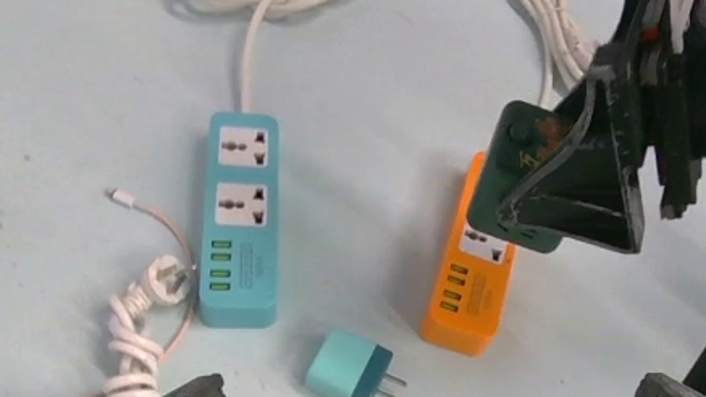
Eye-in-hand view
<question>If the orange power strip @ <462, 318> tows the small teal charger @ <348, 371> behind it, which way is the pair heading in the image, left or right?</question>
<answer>Right.</answer>
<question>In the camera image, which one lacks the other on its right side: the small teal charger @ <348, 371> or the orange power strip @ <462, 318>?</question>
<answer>The orange power strip.</answer>
